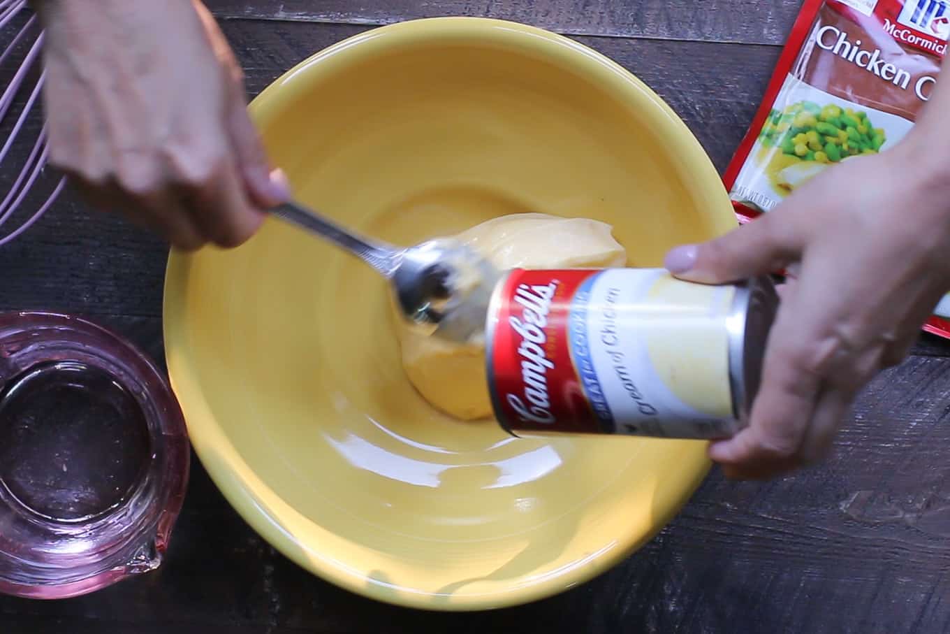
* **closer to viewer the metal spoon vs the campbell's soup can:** the campbell's soup can
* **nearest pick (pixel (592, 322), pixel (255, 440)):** pixel (592, 322)
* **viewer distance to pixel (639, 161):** 0.54 m
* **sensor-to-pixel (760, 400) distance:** 0.43 m
